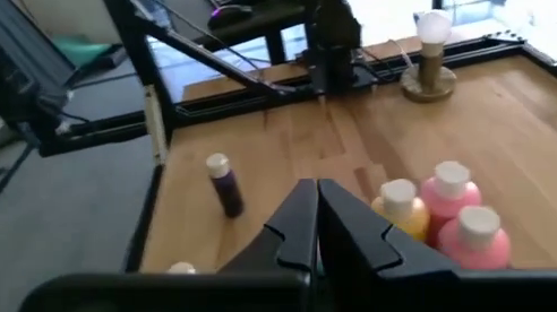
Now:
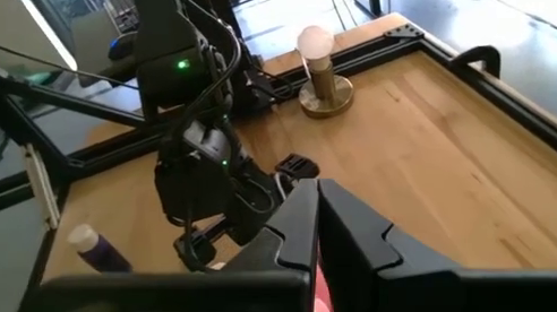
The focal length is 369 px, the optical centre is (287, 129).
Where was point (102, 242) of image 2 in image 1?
[232, 173]
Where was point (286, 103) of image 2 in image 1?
[385, 86]
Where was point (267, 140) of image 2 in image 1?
[368, 115]
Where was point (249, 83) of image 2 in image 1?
[353, 61]
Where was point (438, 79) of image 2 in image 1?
[541, 81]
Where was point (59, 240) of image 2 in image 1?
[169, 174]
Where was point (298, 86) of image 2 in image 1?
[398, 72]
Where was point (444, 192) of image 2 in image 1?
[555, 178]
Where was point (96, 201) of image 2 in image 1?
[202, 147]
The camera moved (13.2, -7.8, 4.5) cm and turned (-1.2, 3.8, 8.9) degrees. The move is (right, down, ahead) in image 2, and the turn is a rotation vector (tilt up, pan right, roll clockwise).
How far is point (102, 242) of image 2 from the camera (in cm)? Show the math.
Match in image 1: (232, 173)
Lens distortion: small
With the camera's turn undone = (232, 173) rotated by (1.2, -3.8, -8.9) degrees = (214, 176)
Parallax in x = 214 - 102 = 112 px
Pixels from centre = 214 - 287 = -73 px
Depth = (focal length * move right - pixels from centre * move ahead) / parallax = (369 * 13.2 - (-73) * 4.5) / 112 = (4870.8 - (-328.5)) / 112 = 5199.3 / 112 = 46.4 cm
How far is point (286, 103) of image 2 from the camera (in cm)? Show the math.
Match in image 1: (385, 86)
Lens distortion: small
With the camera's turn undone = (385, 86) rotated by (1.2, -3.8, -8.9) degrees = (351, 66)
Parallax in x = 351 - 286 = 65 px
Pixels from centre = 351 - 287 = 64 px
Depth = (focal length * move right - pixels from centre * move ahead) / parallax = (369 * 13.2 - 64 * 4.5) / 65 = (4870.8 - 288) / 65 = 4582.8 / 65 = 70.5 cm
